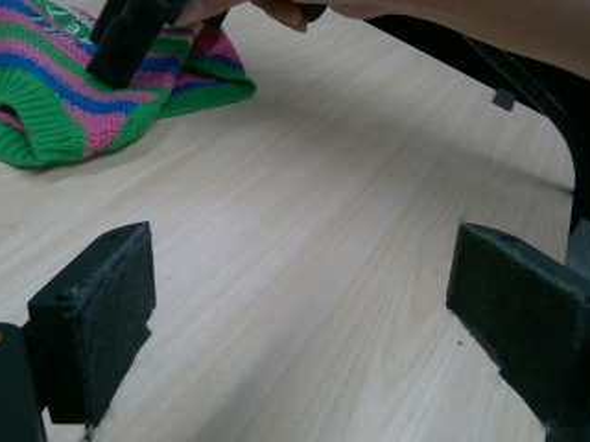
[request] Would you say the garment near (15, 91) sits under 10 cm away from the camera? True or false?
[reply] False.
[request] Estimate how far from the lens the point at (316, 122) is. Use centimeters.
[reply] 29.9 cm.
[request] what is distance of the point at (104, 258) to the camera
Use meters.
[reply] 0.074 m.
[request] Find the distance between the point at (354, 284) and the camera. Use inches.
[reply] 8.1 in.
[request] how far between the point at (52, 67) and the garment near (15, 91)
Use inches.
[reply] 1.1 in.
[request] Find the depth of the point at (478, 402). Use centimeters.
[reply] 18.2 cm.
